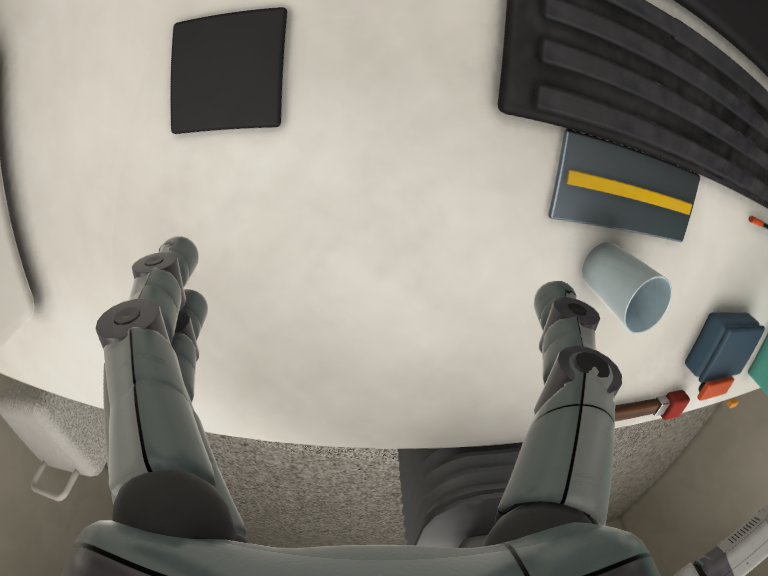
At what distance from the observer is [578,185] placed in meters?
0.32

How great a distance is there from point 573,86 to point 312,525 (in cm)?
291.1

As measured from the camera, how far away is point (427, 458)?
1.871 ft

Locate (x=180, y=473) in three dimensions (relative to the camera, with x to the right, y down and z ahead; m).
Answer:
(-0.029, 0.026, 0.038)

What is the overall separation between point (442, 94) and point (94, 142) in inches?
15.38

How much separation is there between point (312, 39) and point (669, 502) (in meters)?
4.20

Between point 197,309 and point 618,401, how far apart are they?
664mm

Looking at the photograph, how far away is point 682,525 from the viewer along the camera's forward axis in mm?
1855

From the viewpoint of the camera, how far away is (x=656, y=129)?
0.26 metres

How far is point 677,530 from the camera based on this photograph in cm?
188.9

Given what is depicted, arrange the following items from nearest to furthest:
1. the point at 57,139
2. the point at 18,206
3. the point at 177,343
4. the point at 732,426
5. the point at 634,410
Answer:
the point at 177,343
the point at 57,139
the point at 18,206
the point at 634,410
the point at 732,426

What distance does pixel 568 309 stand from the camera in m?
0.11

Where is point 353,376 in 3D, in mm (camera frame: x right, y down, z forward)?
(-40, 116, 442)

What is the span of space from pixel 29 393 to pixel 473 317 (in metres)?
1.58

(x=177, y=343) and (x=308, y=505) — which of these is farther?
(x=308, y=505)

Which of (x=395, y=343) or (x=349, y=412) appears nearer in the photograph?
(x=395, y=343)

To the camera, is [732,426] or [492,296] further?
[732,426]

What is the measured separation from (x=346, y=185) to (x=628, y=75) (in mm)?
315

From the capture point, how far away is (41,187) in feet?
0.95

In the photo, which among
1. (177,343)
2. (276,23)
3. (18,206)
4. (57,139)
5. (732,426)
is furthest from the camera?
(732,426)

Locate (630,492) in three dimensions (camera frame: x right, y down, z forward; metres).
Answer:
(2.493, 2.068, 2.445)

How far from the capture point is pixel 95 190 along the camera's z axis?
30.5 cm

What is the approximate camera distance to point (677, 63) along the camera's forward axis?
22.4cm
